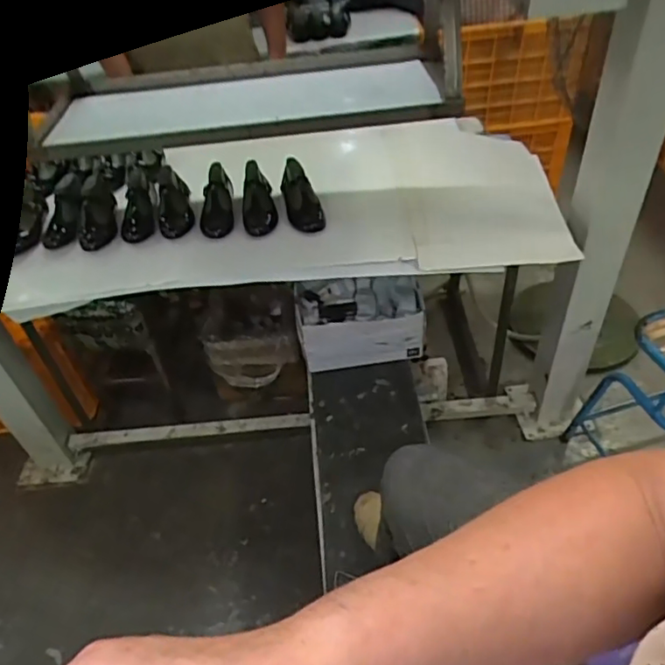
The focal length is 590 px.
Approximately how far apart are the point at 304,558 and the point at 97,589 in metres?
0.509

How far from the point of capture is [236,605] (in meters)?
1.380

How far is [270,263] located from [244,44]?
104.1 centimetres

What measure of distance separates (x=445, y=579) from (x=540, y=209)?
1.031 m

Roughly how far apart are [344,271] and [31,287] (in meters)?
0.651

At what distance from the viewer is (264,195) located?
4.092 feet

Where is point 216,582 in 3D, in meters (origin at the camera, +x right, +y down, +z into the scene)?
(-0.281, 0.605, 1.420)

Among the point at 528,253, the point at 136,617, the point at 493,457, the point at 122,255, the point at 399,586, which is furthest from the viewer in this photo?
the point at 493,457

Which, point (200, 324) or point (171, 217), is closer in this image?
point (171, 217)

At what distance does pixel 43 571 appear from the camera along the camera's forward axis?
1.497 m

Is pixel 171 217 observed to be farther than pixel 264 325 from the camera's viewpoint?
No

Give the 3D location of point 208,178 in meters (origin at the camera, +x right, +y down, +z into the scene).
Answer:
(-0.279, -0.346, 1.321)

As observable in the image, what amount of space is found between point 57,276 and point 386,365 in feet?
2.484

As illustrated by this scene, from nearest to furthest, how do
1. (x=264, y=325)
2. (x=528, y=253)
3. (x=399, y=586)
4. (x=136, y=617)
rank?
(x=399, y=586) → (x=528, y=253) → (x=136, y=617) → (x=264, y=325)

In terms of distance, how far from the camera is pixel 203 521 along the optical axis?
1524mm

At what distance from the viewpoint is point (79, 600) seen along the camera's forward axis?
4.675 feet

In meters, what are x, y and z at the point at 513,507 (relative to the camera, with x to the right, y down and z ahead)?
(0.103, 0.100, 0.333)

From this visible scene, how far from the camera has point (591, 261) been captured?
1195 millimetres

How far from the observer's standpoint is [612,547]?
0.307 metres

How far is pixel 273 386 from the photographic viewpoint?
174.6cm

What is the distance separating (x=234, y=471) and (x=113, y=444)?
38.1 cm

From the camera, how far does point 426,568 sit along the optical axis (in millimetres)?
295

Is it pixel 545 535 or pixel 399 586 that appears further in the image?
pixel 545 535
